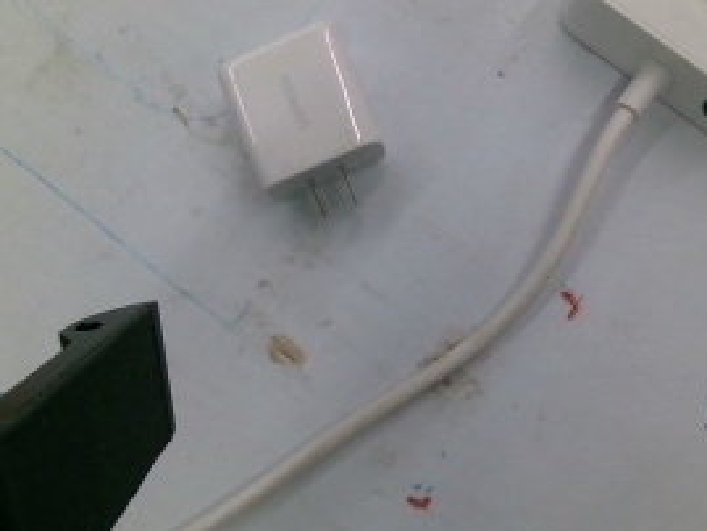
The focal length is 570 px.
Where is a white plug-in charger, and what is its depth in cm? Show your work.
Pixel: (290, 85)
Opposite edges: (272, 45), (327, 179)
Size in the image = √((327 − 272)² + (179 − 45)²) = 145 px
Real size ≈ 5.1 cm
Depth = focal length × real size ÷ size in the image = 570 × 5.1 ÷ 145 = 20.0 cm
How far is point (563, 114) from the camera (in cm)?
22.1
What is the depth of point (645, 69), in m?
0.202
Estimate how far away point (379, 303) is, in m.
0.227
